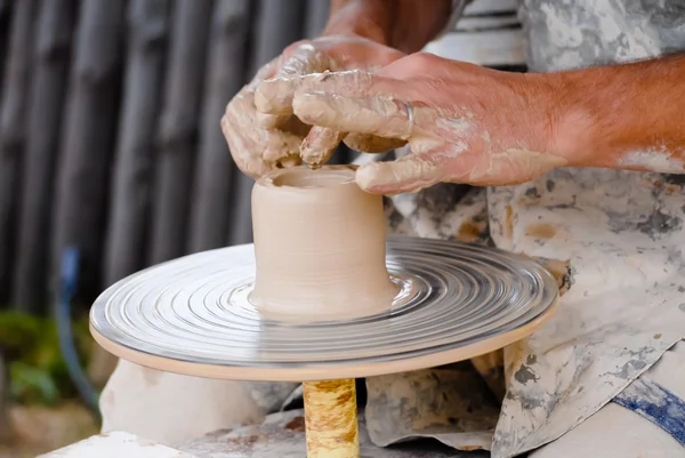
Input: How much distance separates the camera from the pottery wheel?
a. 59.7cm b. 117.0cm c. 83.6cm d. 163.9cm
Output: c. 83.6cm
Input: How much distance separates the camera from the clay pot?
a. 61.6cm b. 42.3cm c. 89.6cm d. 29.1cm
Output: c. 89.6cm
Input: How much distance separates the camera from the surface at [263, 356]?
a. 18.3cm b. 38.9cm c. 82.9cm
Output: c. 82.9cm
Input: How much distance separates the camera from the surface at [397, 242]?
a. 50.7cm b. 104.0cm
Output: b. 104.0cm
